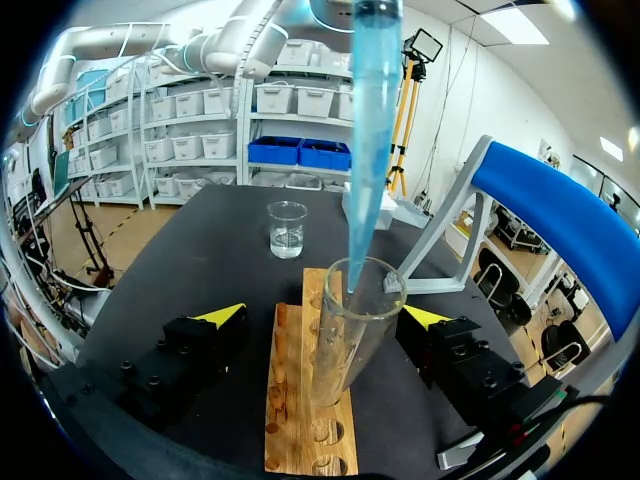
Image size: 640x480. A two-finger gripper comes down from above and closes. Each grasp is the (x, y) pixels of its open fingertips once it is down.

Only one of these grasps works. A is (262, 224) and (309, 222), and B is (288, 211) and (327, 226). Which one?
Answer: A

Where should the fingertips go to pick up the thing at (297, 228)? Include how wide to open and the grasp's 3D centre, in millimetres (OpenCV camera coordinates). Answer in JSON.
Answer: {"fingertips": [[261, 224], [311, 226]], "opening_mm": 86, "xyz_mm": [-64, -14, 356]}

